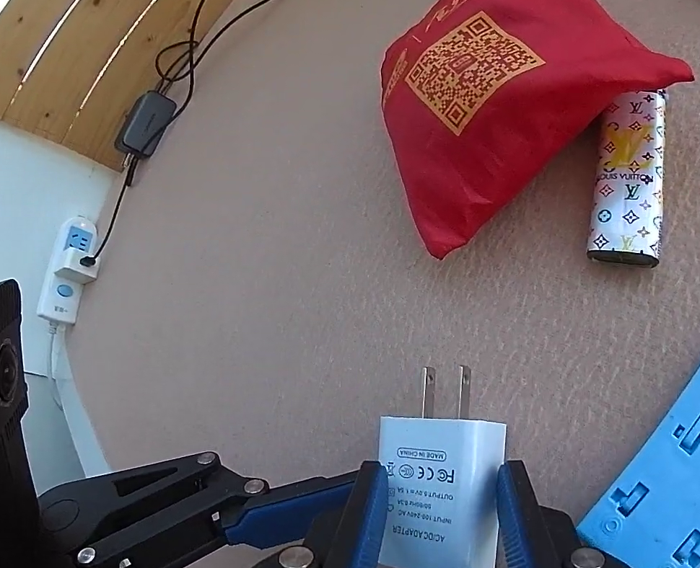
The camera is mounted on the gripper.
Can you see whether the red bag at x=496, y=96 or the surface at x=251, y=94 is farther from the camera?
the surface at x=251, y=94
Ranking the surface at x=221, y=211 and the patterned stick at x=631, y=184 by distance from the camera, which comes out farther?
the surface at x=221, y=211
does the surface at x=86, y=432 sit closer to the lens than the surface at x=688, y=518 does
no
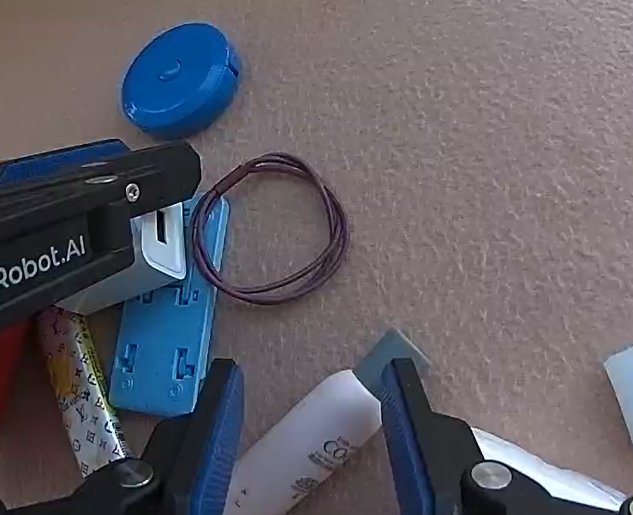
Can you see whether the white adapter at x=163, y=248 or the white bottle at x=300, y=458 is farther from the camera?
the white adapter
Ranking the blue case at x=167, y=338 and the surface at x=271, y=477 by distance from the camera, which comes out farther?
the blue case at x=167, y=338
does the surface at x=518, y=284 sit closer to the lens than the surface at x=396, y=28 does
yes
